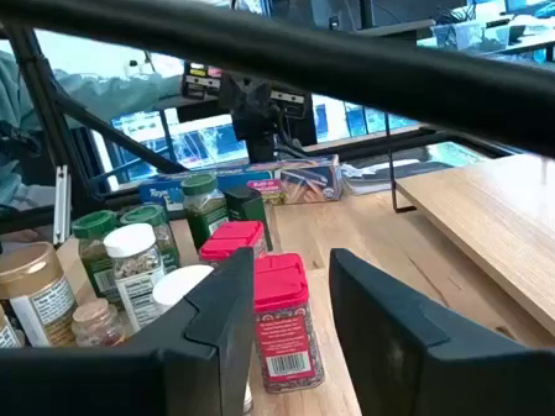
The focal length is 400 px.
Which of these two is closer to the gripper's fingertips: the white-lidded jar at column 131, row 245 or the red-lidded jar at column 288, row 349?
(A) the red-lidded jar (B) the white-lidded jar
A
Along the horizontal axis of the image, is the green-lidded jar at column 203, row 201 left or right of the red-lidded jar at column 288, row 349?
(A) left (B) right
A
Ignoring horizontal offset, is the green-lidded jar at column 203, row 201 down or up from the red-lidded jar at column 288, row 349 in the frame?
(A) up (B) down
A
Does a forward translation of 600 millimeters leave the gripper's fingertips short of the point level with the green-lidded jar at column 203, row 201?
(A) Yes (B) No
B
